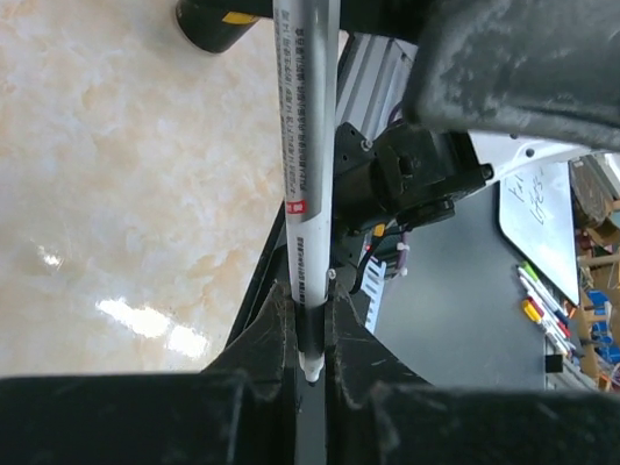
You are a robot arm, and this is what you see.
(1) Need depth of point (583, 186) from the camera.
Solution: 160.0 cm
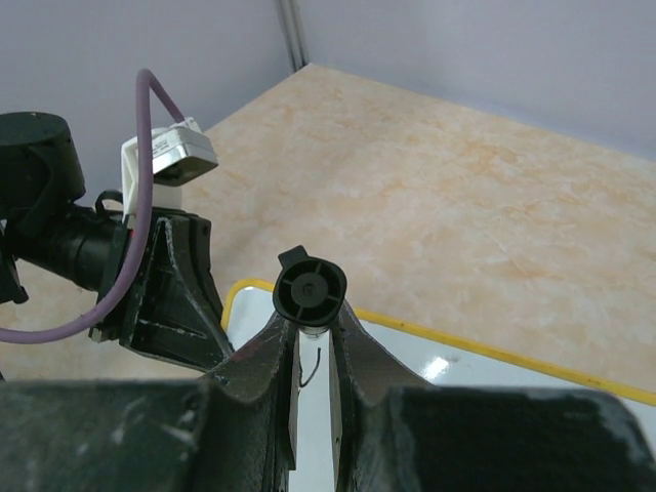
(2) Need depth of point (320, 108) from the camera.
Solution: 70.9 cm
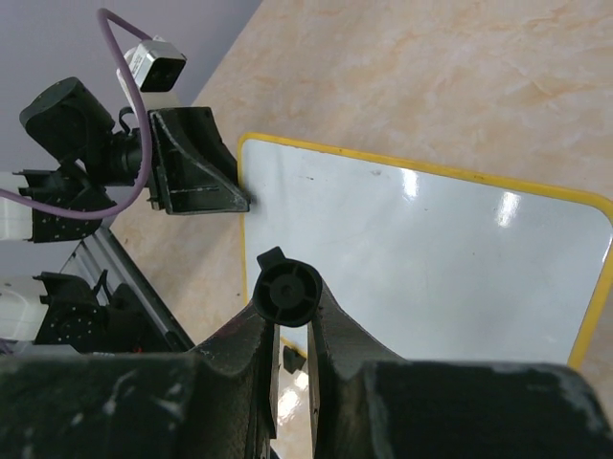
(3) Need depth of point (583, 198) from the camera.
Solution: 18.3 cm
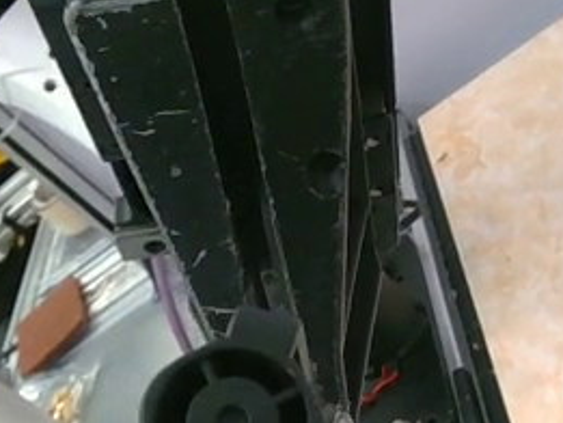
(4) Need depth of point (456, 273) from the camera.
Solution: 61.0 cm
